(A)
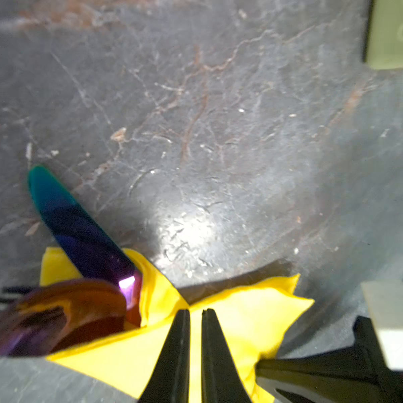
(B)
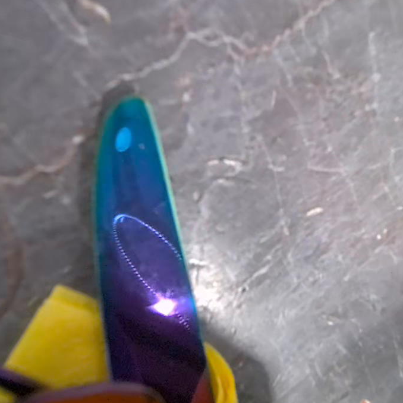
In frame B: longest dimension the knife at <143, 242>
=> 5.2 cm
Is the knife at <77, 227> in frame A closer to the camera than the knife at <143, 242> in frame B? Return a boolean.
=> false
